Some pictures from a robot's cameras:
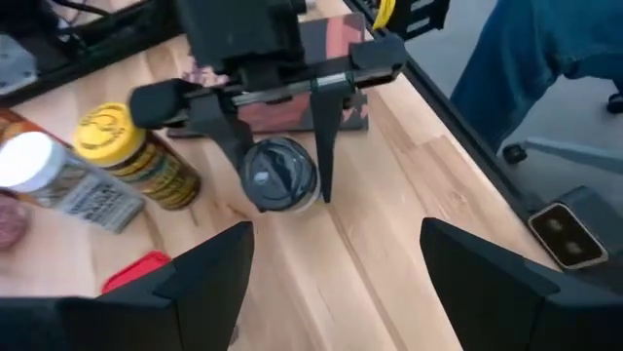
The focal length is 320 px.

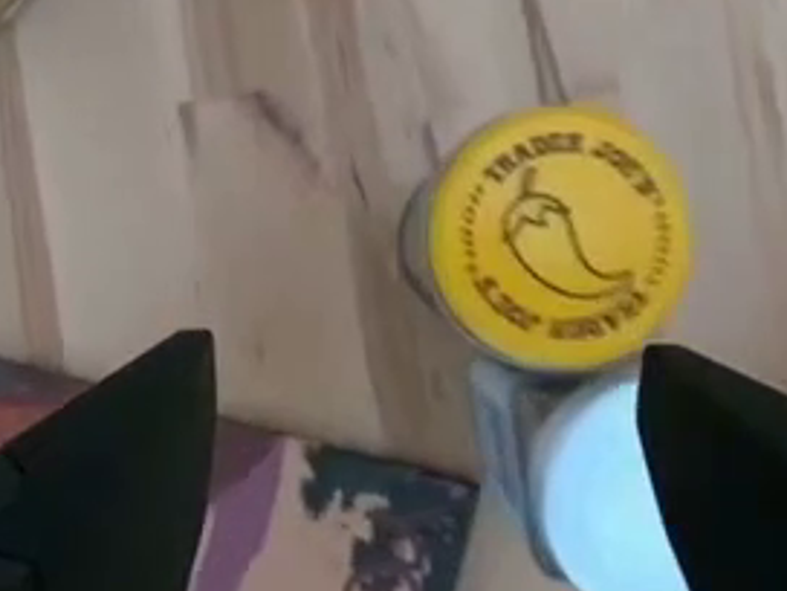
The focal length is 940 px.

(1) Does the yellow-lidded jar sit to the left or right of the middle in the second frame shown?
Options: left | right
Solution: right
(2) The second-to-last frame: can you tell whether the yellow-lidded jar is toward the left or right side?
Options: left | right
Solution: left
